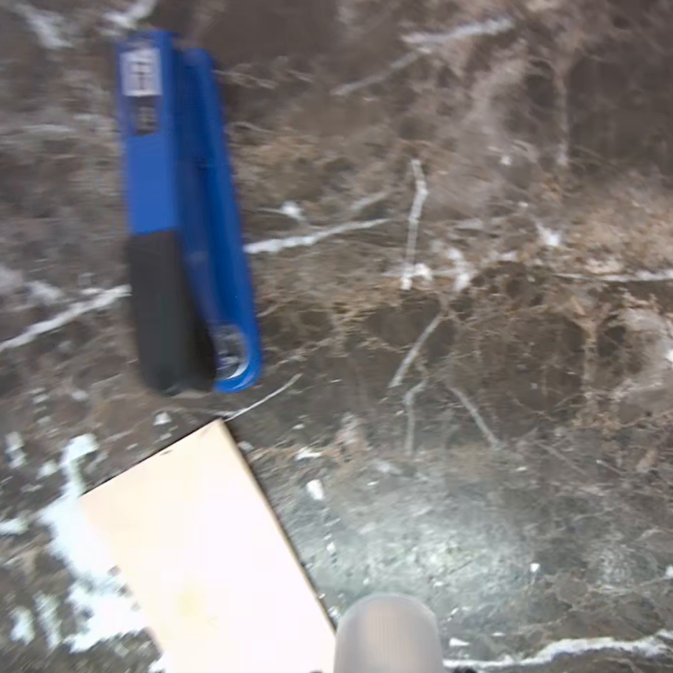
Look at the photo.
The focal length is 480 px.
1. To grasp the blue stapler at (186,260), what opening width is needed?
5.2 cm
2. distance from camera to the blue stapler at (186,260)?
20.1 cm
